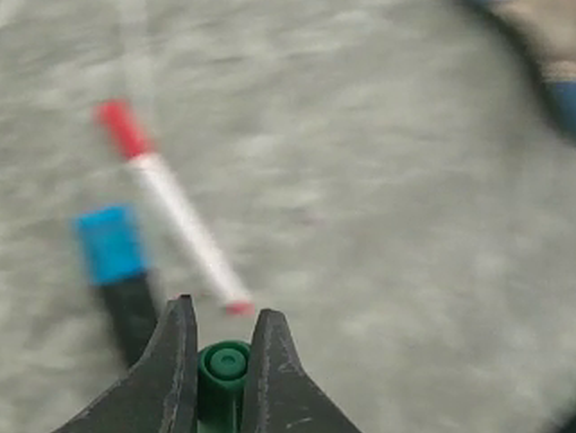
### Kindly provide the distance between the point at (239, 232) and the point at (4, 40). (Unit: m) Number only.
0.147

### Could you estimate how much farther the point at (239, 232) is from the camera than the point at (115, 430)? (Unit: m) Number only.
0.288

### When you look at this picture and think about how far things are from the camera, which would you say is nearer, the point at (22, 424) or the point at (349, 385)?
point at (22, 424)

### Please compare the point at (4, 40) and the point at (521, 358) and say which is nearer to the camera.
point at (4, 40)

### distance from camera to the point at (305, 115)? (Unit: m) Number only.
0.401

### So how far is the point at (22, 424) from the point at (115, 430)? (Unit: m) Number only.
0.252

### What is the direct line distance between the point at (521, 358) and the point at (349, 385)? (Unit: m) Number only.
0.135

